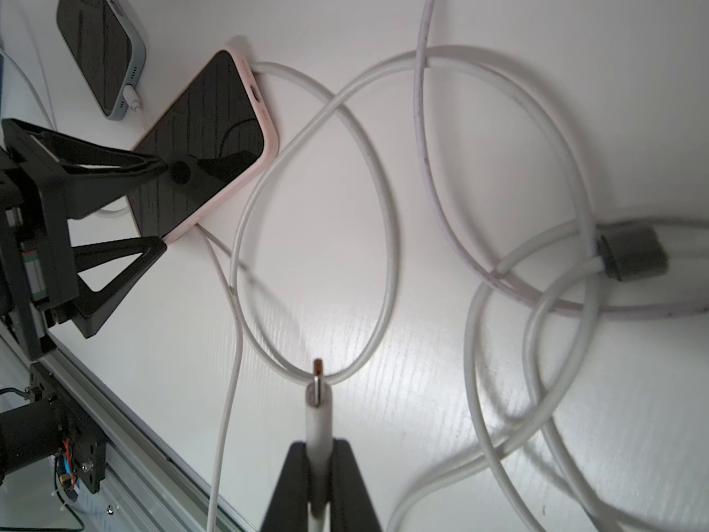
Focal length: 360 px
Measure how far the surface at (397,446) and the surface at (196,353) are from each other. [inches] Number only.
6.8
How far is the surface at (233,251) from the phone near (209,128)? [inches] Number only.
3.1
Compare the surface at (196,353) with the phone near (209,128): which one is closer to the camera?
phone near (209,128)
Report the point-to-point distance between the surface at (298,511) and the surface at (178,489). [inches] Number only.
12.8
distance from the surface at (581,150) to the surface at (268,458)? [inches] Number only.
9.5
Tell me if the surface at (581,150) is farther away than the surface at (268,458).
no
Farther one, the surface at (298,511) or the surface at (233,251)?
surface at (233,251)
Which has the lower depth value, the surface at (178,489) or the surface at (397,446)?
surface at (397,446)
